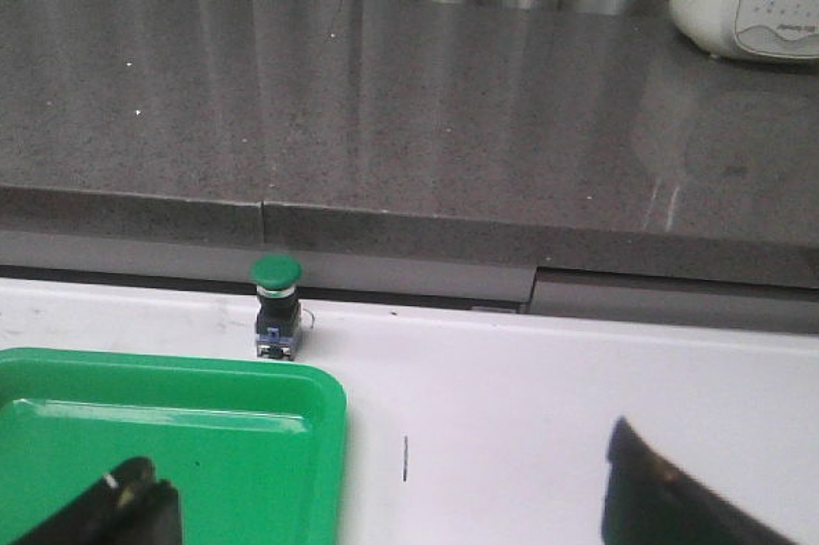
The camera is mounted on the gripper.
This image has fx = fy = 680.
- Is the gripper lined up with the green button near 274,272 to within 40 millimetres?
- No
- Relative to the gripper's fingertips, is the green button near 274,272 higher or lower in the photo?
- Higher
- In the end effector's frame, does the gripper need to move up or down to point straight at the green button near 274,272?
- Down
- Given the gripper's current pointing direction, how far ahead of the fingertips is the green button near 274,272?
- 14.7 inches
